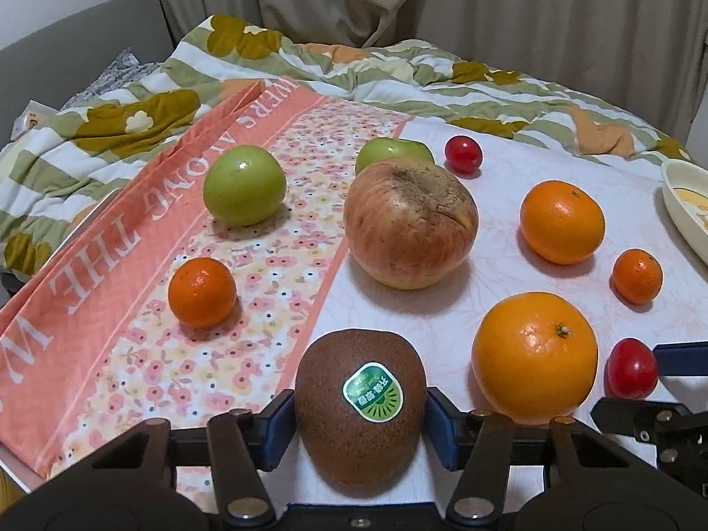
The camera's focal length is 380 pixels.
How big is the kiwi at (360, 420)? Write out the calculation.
True span ≈ 5.8 cm
Edge pixels: (360, 329), (360, 485)
Apparent span = 485 − 329 = 156 px
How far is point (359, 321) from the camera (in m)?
0.199
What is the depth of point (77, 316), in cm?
18.9
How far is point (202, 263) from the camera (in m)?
0.184
